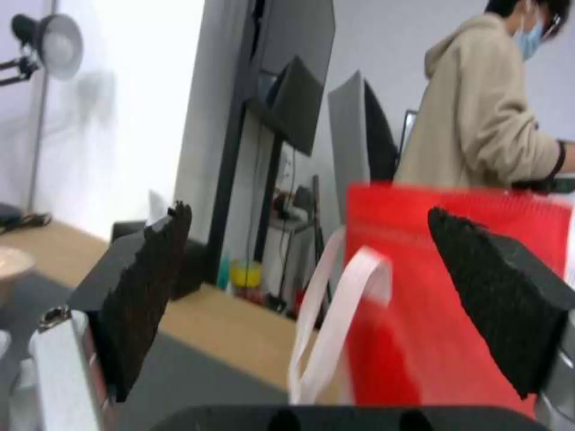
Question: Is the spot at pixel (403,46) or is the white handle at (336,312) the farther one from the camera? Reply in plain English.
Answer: The spot at pixel (403,46), by depth.

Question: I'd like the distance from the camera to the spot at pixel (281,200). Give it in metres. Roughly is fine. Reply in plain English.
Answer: It's about 2.1 m away.

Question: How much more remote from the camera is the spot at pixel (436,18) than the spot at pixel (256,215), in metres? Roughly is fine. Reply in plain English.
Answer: The spot at pixel (436,18) is farther by 1.2 m.

